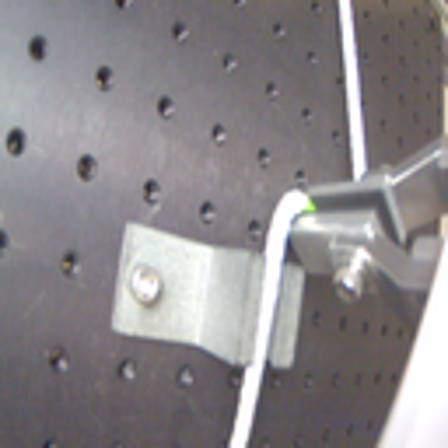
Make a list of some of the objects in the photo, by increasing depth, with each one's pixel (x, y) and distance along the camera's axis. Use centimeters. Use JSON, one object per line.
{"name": "silver screw", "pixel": [145, 285], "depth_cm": 11.8}
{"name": "metal bracket", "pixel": [173, 288], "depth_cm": 12.8}

